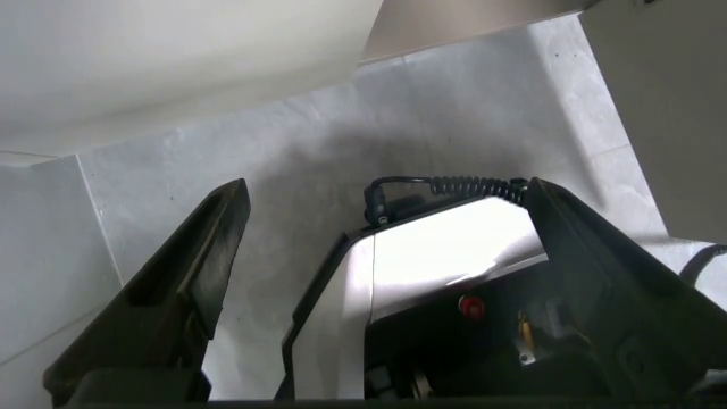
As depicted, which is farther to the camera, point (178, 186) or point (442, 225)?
point (178, 186)

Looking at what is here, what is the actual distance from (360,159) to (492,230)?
0.281m

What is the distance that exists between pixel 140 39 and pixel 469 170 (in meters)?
0.568

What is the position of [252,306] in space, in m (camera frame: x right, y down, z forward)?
(-0.191, 0.173, 0.648)

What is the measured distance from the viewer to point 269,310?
0.654 metres

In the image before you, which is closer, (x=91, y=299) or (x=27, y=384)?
(x=27, y=384)

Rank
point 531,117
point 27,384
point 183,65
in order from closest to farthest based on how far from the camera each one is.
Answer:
point 183,65
point 27,384
point 531,117

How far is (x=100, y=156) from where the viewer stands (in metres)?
0.580

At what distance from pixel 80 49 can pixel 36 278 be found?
39.1 cm

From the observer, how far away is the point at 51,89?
25.0cm

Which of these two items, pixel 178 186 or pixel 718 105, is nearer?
pixel 718 105

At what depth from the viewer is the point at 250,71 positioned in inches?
12.98

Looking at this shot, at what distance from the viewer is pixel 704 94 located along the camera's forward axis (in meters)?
0.457

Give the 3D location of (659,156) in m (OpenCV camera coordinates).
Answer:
(0.454, -0.079, 0.556)

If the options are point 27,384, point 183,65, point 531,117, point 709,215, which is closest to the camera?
point 183,65

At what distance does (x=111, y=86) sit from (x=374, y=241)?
27.7cm

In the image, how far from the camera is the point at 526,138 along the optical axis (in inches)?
27.24

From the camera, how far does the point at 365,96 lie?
64.0 cm

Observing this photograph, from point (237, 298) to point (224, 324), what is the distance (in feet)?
0.169

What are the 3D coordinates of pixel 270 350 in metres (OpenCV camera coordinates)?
(-0.163, 0.256, 0.661)

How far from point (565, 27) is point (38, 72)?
0.783 meters

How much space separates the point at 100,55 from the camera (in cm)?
22.4

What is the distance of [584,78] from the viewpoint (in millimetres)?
701
